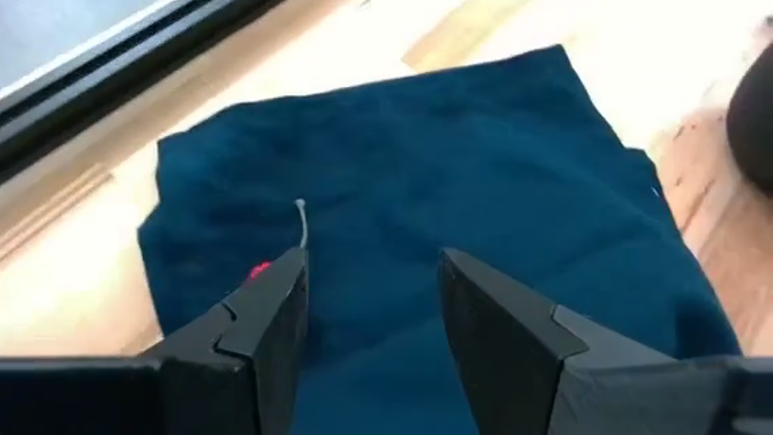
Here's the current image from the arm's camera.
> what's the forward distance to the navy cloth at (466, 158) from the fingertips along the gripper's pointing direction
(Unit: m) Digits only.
0.102
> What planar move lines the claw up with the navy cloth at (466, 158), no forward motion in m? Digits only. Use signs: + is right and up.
0.048, 0.001
